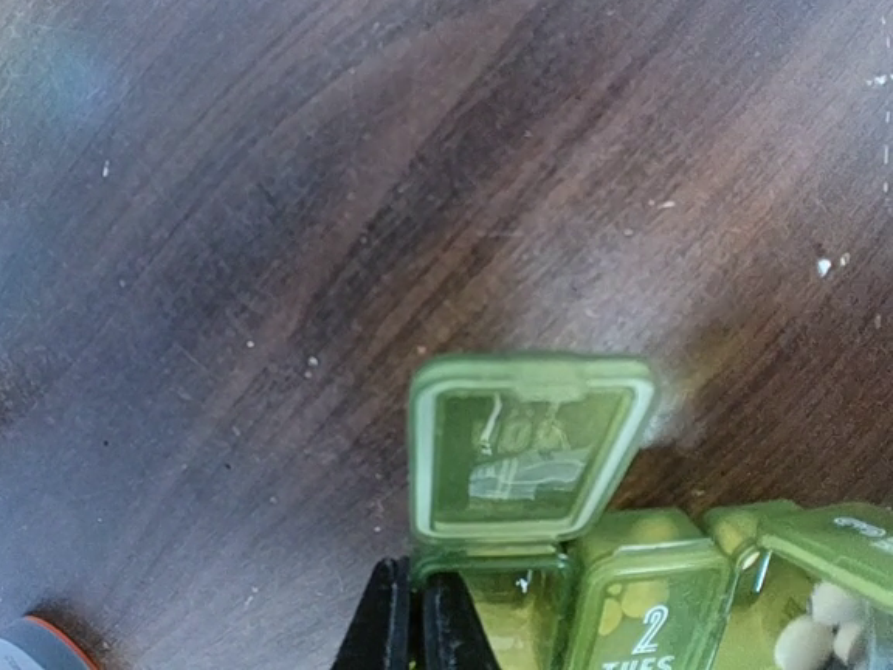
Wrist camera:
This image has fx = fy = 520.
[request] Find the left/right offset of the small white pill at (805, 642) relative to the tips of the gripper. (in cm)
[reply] About 7 centimeters right.
